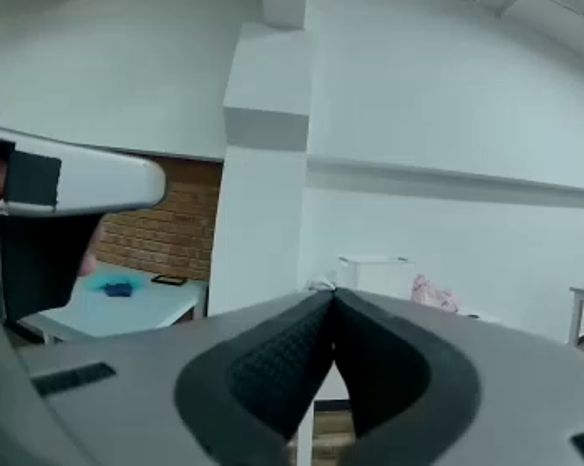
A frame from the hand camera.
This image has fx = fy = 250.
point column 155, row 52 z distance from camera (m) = 1.21
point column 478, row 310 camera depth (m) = 1.37
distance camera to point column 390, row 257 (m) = 1.37
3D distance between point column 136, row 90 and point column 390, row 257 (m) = 1.76
